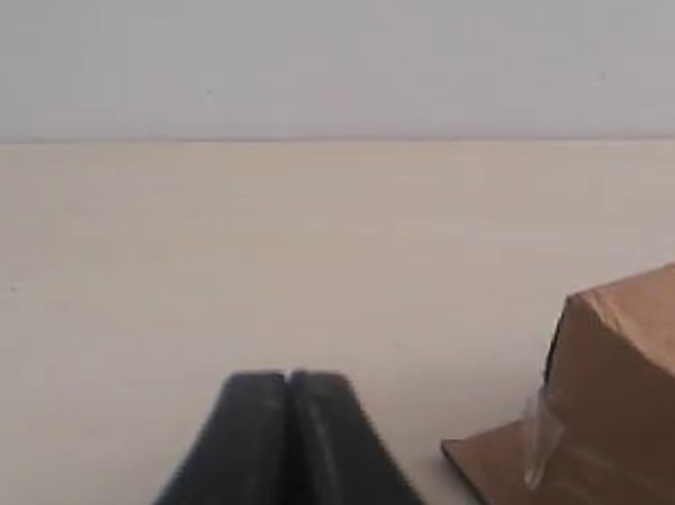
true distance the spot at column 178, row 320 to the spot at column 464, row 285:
5.8 in.
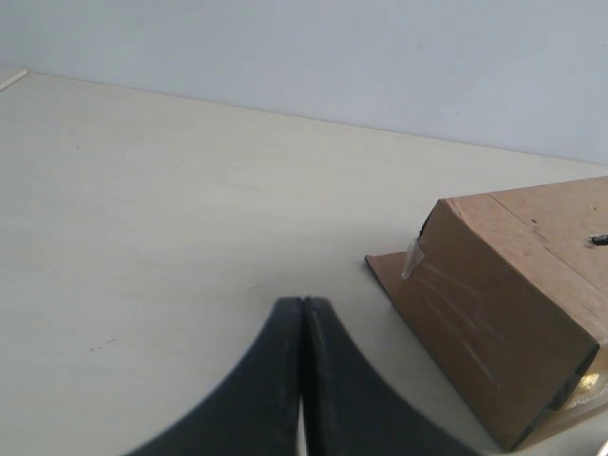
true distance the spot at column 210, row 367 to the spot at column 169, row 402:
1.3 in.
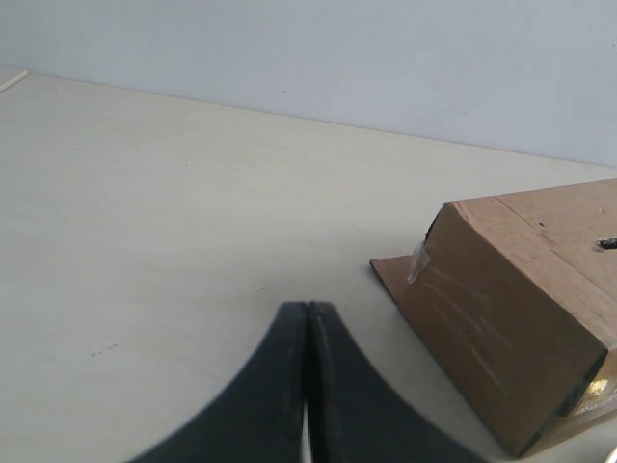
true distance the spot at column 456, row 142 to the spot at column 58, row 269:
21.3 in.
